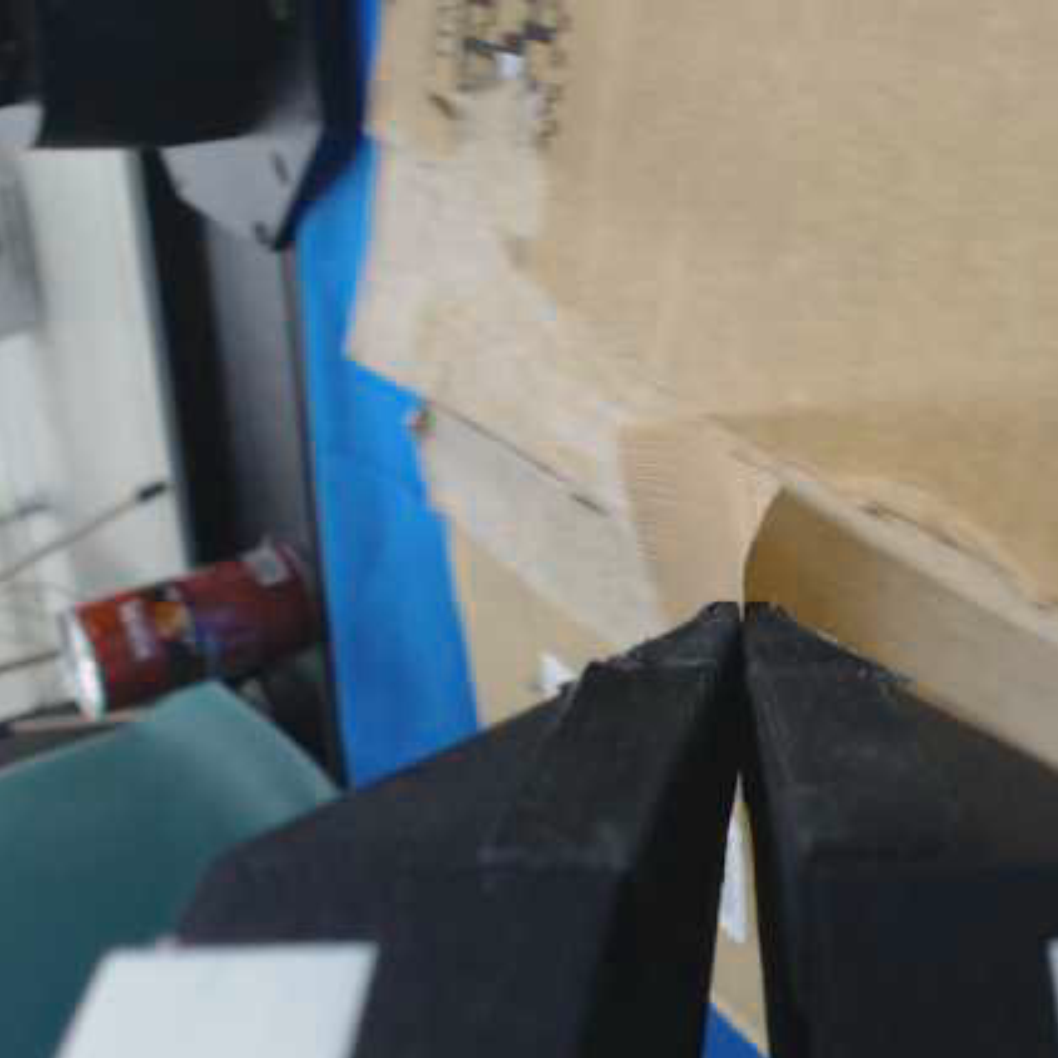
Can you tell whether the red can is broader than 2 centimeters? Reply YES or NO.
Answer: YES
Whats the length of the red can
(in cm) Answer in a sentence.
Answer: That's around 11.7 centimeters.
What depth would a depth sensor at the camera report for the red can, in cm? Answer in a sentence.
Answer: The red can sits about 76.2 centimeters away.
